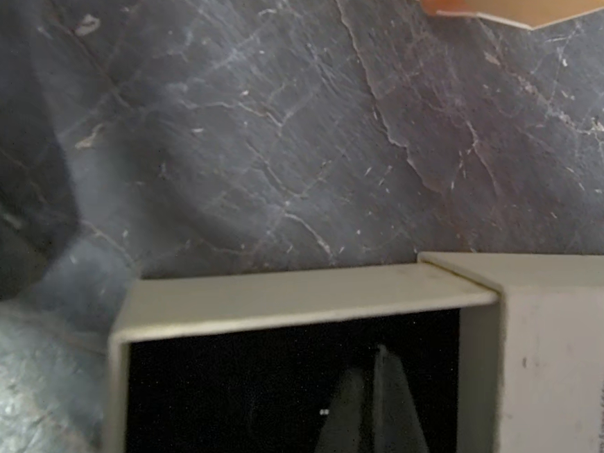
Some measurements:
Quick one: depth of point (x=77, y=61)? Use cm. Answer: 10.1 cm
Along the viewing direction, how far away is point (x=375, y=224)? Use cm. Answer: 12.4 cm
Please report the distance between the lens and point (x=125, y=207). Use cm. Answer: 10.8 cm
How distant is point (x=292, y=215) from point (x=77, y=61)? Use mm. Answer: 56 mm
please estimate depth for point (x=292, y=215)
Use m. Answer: 0.118 m
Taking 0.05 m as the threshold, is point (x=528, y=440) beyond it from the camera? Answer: yes
